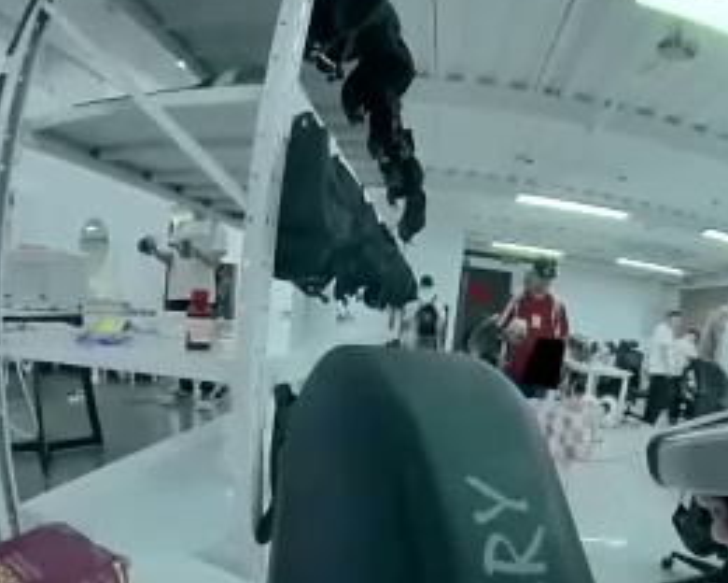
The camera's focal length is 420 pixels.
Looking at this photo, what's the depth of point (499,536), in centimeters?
That's 8.0 cm.
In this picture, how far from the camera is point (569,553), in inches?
Maybe 3.1 in.
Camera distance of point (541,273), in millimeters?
Somewhere near 2796 mm.
